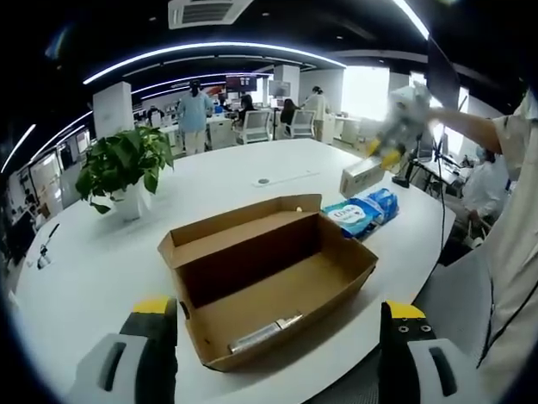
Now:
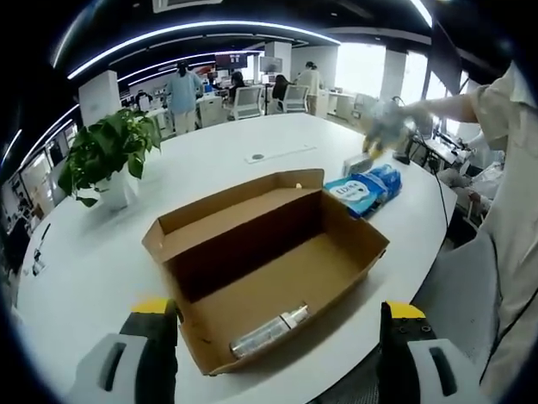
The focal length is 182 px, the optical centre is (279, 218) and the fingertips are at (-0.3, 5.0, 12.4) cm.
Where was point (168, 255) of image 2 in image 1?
[179, 262]
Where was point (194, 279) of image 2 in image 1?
[200, 287]
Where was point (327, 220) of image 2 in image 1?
[323, 240]
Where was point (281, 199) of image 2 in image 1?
[282, 220]
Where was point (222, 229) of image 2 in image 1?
[229, 244]
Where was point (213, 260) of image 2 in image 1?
[218, 271]
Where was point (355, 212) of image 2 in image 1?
[349, 233]
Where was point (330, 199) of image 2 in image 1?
[326, 221]
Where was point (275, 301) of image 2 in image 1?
[272, 310]
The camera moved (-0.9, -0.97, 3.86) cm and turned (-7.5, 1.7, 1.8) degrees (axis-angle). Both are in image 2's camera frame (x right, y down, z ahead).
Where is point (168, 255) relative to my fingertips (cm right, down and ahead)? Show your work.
Match in image 1: (179, 262)
Lens distortion: too large to triangulate
Estimated depth ≈ 21.4 cm
Right of the camera ≈ -15.4 cm
Down from the camera ≈ 5.1 cm
From the fingertips = (right, down, depth) - fingertips = (-15.4, 5.1, 21.4) - (-0.3, 5.0, 12.4) = (-15.1, 0.1, 9.0) cm
Would closing now pinch that exact spot? no
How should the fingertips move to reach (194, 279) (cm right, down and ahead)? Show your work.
Match in image 1: (200, 287)
Lens distortion: too large to triangulate
Estimated depth ≈ 24.5 cm
Right of the camera ≈ -13.1 cm
Down from the camera ≈ 9.3 cm
From the fingertips = (right, down, depth) - fingertips = (-13.1, 9.3, 24.5) - (-0.3, 5.0, 12.4) = (-12.8, 4.3, 12.1) cm
Would closing now pinch that exact spot? no
